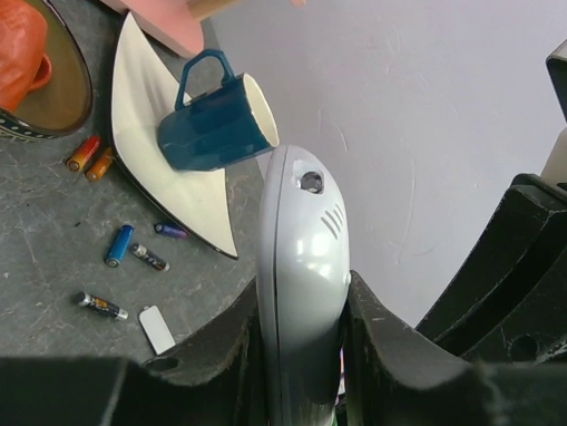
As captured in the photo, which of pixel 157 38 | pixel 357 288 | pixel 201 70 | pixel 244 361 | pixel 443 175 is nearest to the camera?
pixel 244 361

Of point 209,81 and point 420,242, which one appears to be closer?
point 209,81

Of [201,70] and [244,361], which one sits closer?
[244,361]

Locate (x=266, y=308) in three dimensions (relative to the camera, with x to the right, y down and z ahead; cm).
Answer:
(-0.4, 2.1, 9.5)

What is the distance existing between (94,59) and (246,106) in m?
0.15

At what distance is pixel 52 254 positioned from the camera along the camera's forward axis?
0.981 ft

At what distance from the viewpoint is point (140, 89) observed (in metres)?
0.48

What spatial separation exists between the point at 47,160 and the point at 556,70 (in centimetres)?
32.1

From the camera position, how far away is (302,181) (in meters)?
0.10

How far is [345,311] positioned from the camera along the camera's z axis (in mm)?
115

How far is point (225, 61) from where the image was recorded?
1.467 feet

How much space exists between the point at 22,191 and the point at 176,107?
0.21 m

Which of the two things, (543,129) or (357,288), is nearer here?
(357,288)

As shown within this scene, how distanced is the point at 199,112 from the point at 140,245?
6.11 inches

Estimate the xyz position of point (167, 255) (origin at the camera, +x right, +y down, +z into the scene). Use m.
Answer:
(-0.111, 0.042, 0.429)

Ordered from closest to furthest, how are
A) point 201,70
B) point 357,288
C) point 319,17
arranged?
point 357,288 < point 201,70 < point 319,17

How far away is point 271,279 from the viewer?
91 millimetres

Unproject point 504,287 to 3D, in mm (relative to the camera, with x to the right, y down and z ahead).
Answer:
(77, 26, 145)

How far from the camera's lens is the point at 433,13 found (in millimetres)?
792

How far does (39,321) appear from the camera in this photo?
271 millimetres

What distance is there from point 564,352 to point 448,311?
3.9 cm

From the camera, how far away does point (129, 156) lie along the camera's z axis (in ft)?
1.32

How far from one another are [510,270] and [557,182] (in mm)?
46
